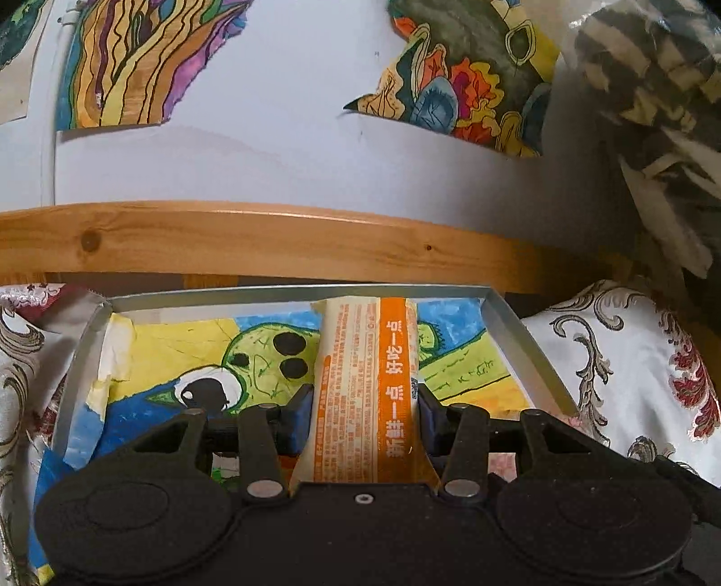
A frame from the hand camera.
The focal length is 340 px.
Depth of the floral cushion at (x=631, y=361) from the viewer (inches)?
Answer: The floral cushion at (x=631, y=361) sits about 8.8in away.
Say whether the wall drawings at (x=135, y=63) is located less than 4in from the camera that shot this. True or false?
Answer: false
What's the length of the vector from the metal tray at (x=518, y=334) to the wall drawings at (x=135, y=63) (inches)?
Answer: About 16.9in.
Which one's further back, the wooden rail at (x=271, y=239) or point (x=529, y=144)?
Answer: Point (x=529, y=144), I'd say.
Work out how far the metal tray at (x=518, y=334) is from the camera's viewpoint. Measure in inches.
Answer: About 10.8in.
